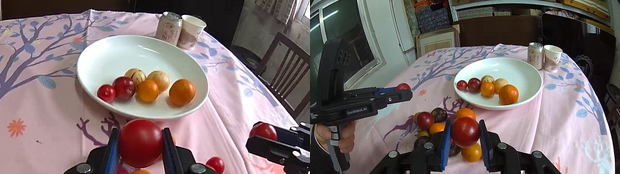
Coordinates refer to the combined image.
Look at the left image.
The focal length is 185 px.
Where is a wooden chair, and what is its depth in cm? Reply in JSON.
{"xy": [289, 74], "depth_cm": 70.2}
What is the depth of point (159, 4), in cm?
112.1
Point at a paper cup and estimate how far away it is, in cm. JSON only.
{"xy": [192, 31], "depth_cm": 46.6}
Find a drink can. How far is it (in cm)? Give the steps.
Location: (169, 27)
Edge pixels: (157, 23), (180, 31)
Size in the image = sqrt((180 - 157)^2 + (31 - 23)^2) = 24 px
Real size ≈ 6.2 cm
Distance from the camera = focal length * real size / size in the image = 185 * 6.2 / 24 = 47.8 cm
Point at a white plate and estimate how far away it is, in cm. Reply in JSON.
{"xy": [113, 59], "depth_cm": 39.5}
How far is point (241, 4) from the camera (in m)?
1.286
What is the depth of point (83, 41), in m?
0.441
